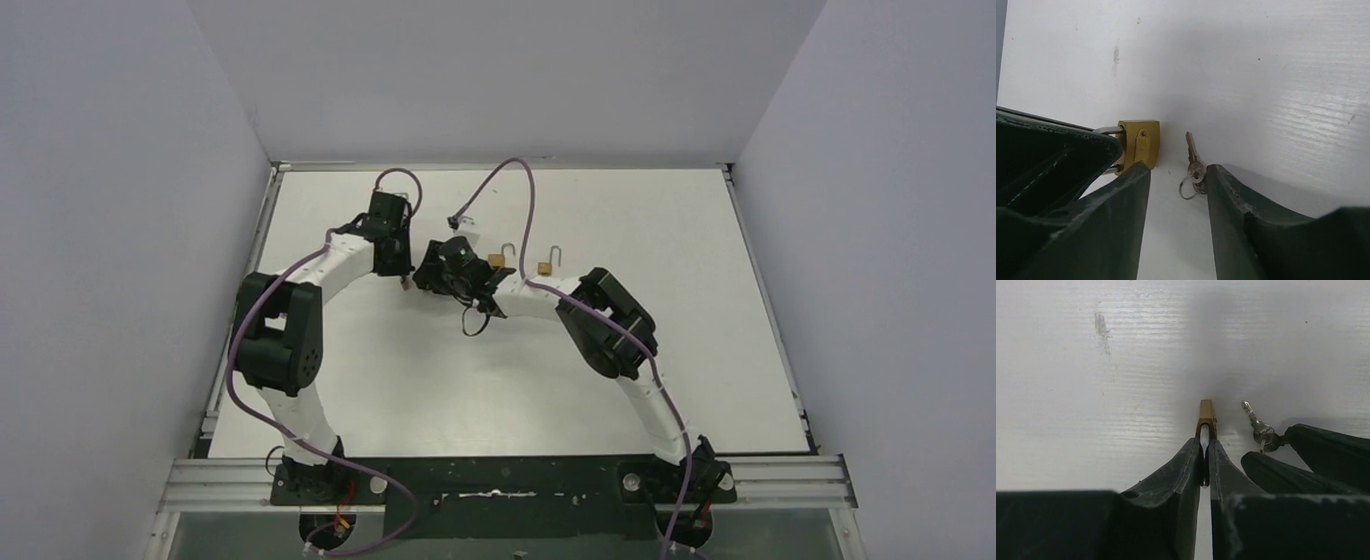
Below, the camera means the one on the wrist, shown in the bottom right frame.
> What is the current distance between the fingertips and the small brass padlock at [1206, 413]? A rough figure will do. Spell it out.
eighteen millimetres
